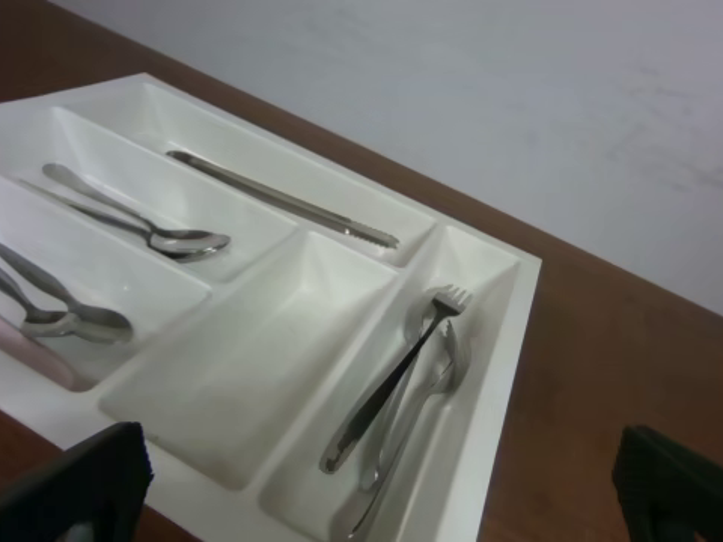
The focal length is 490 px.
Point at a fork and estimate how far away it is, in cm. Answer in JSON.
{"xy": [449, 301], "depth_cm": 38.9}
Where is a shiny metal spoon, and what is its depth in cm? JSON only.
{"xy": [172, 240], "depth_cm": 36.6}
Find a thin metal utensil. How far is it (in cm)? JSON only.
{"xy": [386, 240], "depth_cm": 45.7}
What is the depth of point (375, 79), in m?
0.61
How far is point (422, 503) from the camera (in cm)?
24.0
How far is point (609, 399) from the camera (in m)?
0.39
